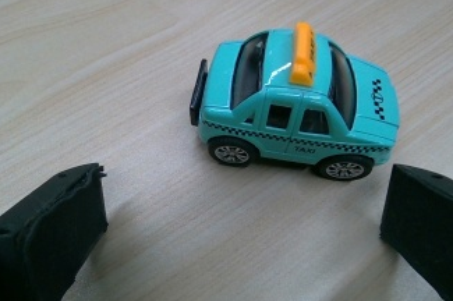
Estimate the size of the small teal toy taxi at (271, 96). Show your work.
Physical size: about 6.7 cm
Edges: (195, 86), (398, 113)
Apparent size = sqrt((398 - 195)^2 + (113 - 86)^2) = 205 px
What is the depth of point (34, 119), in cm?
11.9
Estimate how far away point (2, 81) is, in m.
0.127
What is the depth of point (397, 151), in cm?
11.2
